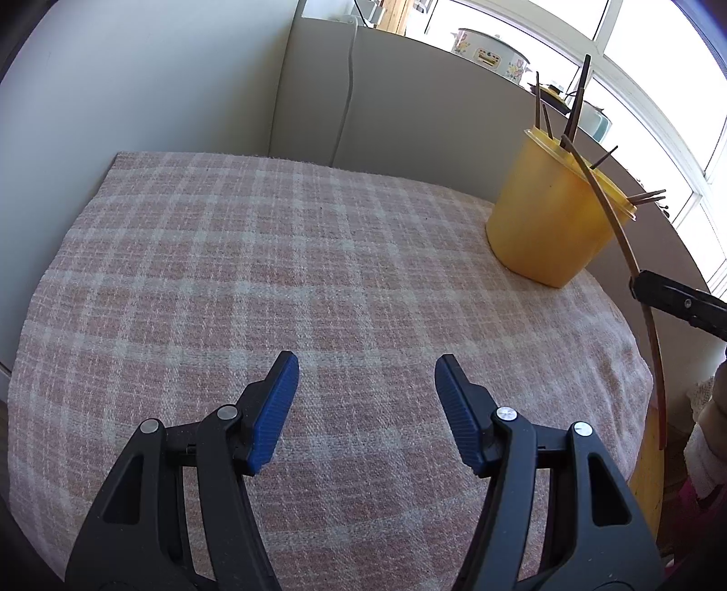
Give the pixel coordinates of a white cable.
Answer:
[350,80]

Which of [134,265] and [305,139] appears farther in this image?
[305,139]

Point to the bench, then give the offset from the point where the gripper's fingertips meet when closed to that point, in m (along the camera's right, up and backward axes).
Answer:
[191,291], offset (-0.110, 0.033, -0.024)

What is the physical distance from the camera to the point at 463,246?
27.3 cm

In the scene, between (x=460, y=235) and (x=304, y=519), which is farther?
(x=460, y=235)

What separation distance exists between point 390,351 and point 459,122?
0.38m

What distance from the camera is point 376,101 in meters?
0.39

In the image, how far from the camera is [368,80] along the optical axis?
0.37m

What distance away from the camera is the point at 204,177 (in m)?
0.23

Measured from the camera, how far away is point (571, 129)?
152 mm

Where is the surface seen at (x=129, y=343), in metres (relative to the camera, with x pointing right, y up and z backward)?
(-0.137, -0.033, -0.119)

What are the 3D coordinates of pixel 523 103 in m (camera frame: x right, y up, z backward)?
(0.242, 0.279, -0.305)

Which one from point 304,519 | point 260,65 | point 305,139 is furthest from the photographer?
point 305,139

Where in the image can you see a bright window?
(654, 82)

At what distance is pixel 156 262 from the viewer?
0.16 meters

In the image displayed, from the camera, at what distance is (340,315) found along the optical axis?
0.18 meters

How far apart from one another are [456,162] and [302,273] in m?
0.35

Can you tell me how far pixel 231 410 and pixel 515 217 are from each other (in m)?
0.28

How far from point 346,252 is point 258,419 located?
16.0 cm

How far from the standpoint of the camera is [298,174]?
27.0 cm
